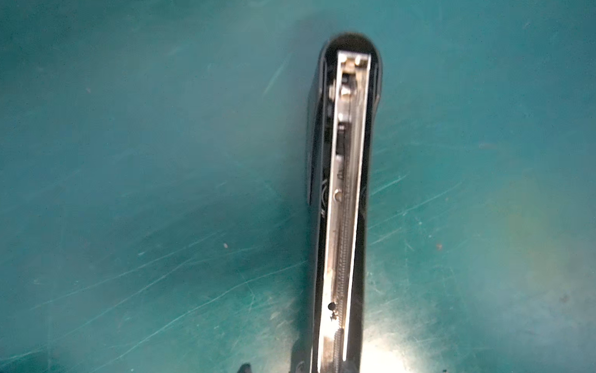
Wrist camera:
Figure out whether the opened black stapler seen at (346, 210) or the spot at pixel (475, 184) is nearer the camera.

The opened black stapler seen at (346, 210).

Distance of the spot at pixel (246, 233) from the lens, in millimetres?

About 134 millimetres.

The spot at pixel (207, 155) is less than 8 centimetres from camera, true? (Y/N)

N.

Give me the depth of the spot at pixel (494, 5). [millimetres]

About 147 millimetres.

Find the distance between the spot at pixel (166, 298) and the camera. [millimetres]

About 130 millimetres.

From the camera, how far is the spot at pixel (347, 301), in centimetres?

About 10.9 centimetres.

